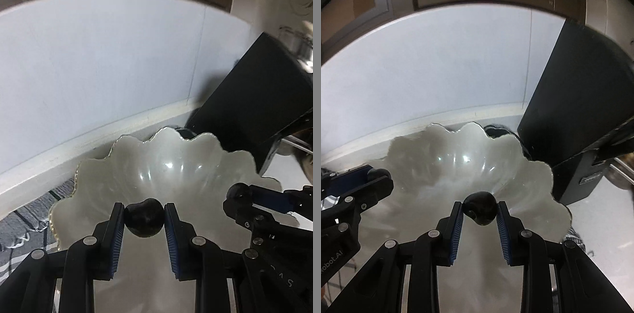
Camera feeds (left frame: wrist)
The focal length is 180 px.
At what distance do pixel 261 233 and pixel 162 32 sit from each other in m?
0.249

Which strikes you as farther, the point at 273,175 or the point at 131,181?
the point at 273,175

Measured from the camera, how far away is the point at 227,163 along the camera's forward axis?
0.797 ft

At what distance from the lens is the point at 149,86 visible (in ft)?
0.838

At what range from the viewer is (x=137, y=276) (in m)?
0.167

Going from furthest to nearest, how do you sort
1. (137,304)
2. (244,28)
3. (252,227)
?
(244,28) > (137,304) > (252,227)

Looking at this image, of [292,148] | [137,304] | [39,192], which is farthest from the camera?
[292,148]

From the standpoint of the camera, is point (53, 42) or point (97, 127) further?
point (97, 127)

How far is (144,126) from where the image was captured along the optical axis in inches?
11.27

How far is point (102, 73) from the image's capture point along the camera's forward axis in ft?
0.625

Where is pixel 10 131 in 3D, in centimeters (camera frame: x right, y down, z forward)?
(-16.8, -3.1, 15.3)

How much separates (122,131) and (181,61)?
149 mm

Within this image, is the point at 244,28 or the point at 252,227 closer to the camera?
the point at 252,227

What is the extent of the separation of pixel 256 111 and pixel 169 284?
0.797 ft

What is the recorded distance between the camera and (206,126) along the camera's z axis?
11.67 inches

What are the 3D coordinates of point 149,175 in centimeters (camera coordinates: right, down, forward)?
(-1.0, 2.6, 24.0)

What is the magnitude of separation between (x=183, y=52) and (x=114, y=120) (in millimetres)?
155

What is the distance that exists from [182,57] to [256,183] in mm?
221

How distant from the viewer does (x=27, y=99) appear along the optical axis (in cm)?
14.7

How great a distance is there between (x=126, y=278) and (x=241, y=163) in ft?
0.703

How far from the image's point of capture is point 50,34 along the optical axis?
0.118 m

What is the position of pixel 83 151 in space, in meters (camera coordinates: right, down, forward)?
(-0.104, -0.008, 0.236)

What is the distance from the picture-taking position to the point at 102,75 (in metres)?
0.194
